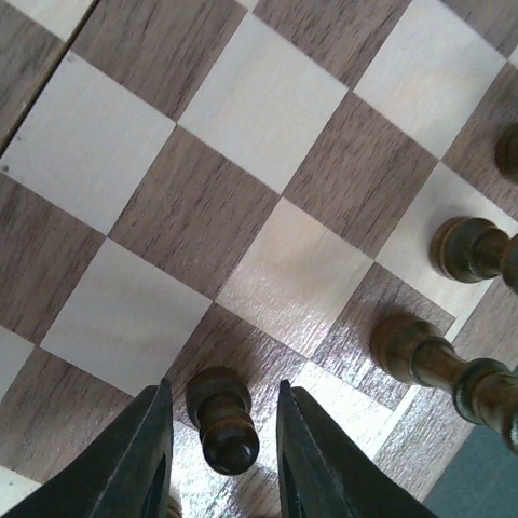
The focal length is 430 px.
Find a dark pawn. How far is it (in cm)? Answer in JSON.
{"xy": [218, 398], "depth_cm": 9.4}
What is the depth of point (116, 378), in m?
0.103
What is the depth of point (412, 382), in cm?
10.1
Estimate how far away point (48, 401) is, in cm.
10.1
